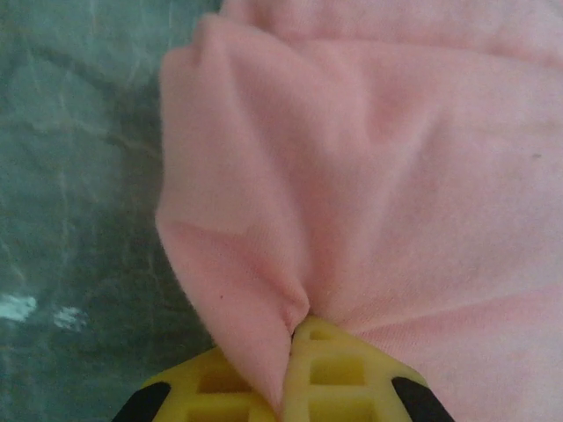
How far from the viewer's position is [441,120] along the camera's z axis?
0.301ft

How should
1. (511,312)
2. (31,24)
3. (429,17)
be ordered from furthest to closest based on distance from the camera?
(511,312)
(429,17)
(31,24)

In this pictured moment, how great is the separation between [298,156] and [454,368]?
8.7cm

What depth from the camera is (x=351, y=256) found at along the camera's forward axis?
0.090 meters

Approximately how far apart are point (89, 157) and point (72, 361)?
2.01 inches

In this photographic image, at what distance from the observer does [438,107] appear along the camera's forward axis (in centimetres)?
9.1

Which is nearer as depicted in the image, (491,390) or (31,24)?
(31,24)

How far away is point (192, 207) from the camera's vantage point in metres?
0.078

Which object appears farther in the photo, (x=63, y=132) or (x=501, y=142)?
(x=501, y=142)

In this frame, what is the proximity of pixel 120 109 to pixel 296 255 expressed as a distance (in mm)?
52

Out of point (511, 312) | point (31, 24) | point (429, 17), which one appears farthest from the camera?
point (511, 312)

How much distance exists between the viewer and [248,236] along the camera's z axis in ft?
0.263

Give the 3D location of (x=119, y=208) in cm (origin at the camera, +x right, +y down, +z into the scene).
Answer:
(-3.6, -0.1, 7.9)

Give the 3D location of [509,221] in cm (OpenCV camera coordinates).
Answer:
(6.9, 0.3, 10.2)

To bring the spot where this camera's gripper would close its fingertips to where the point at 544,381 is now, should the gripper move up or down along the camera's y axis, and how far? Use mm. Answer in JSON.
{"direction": "down", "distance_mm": 27}

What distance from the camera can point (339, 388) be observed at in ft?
0.197

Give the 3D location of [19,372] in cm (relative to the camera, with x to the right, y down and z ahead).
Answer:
(-6.2, 3.9, 8.2)

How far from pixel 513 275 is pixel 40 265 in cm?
13.2

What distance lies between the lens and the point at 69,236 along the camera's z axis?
0.078 metres

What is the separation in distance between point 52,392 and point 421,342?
0.102 meters

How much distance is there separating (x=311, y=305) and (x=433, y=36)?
78 mm

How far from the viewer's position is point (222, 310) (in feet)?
0.236

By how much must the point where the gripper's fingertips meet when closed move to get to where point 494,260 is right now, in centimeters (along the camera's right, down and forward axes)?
(6.5, -2.0, 1.0)

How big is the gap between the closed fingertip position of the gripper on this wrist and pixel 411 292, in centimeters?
3.9

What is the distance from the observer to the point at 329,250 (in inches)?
3.49

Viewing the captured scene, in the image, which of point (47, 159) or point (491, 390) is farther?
point (491, 390)

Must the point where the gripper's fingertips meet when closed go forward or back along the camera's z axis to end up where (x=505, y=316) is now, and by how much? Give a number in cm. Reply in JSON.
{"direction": "forward", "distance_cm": 1.9}
